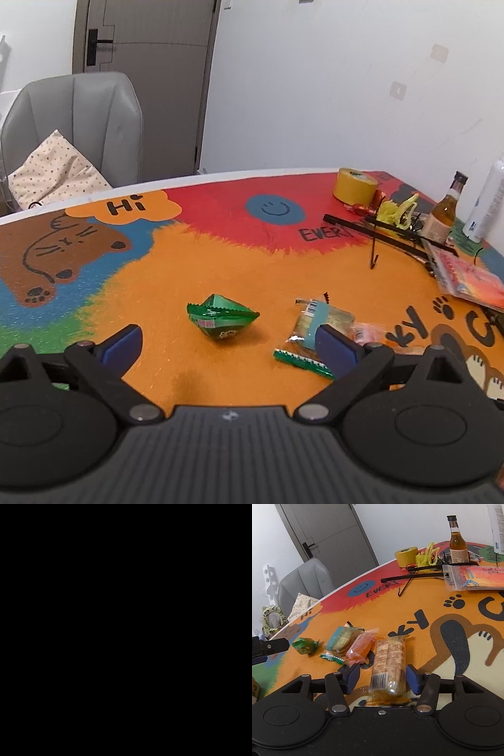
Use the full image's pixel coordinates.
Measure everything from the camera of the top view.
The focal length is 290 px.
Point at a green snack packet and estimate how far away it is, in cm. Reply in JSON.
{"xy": [221, 316], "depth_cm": 21.3}
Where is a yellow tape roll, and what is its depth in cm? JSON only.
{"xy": [355, 186], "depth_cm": 47.1}
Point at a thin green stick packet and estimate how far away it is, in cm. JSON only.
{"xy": [304, 363], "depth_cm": 22.4}
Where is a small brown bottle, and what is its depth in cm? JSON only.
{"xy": [446, 211], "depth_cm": 39.4}
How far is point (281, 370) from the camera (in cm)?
22.5
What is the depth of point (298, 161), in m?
1.16
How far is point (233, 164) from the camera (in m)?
1.63
